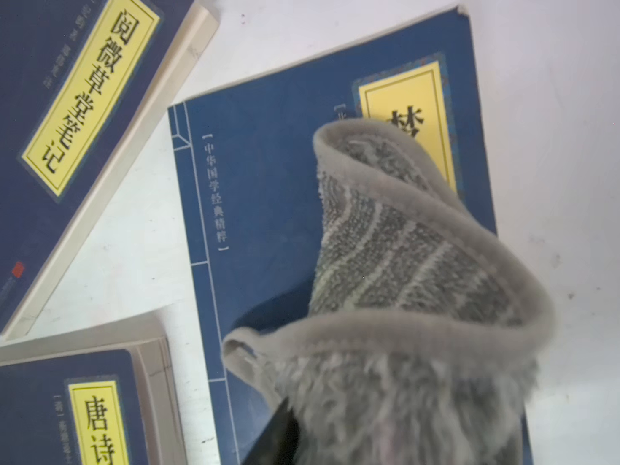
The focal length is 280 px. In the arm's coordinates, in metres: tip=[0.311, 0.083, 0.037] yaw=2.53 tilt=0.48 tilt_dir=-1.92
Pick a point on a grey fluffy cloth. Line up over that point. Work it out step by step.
Grey fluffy cloth: pixel (416, 429)
Where the gripper would land: (357, 376)
Gap right in the image ≈ 0.019 m
Gap up in the image ≈ 0.015 m (measured parallel to the ground, though from here the point appears below the landing spot)
Image right, in the arm's axes = (cos(yaw), sin(yaw)) = (cos(2.53), sin(2.53)) = (-0.819, 0.574)
Image up, in the arm's axes = (-sin(yaw), cos(yaw)) = (-0.574, -0.819)
Move = gap right × image right + gap up × image up = 0.019 × (-0.819, 0.574) + 0.015 × (-0.574, -0.819) = (-0.024, -0.001) m
New position = tip + move = (0.311, 0.083) + (-0.024, -0.001) = (0.287, 0.082) m
Length of the move = √((-0.024)² + (-0.001)²) = 0.024 m
Lined up before the move (within 0.02 m)? 0.024 ≥ 0.02, so no
